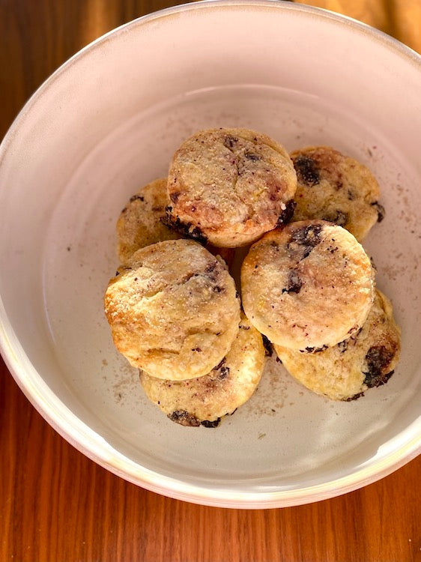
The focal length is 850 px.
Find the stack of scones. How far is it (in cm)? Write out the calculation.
Position in the image: (271, 285)
Edges: (118, 351), (379, 195)
Size in the image = √((379 − 118)² + (351 − 195)²) = 304 px
Actual size ≈ 14.6 cm
Depth = focal length × actual size ÷ size in the image = 850 × 14.6 ÷ 304 = 40.8 cm
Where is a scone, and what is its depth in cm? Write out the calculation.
Position in the image: (172, 310)
Edges: (159, 243), (187, 378)
Size in the image = √((187 − 159)² + (378 − 243)²) = 138 px
Actual size ≈ 6.5 cm
Depth = focal length × actual size ÷ size in the image = 850 × 6.5 ÷ 138 = 40.0 cm
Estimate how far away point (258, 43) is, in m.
0.452
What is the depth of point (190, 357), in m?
0.395
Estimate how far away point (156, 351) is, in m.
0.399
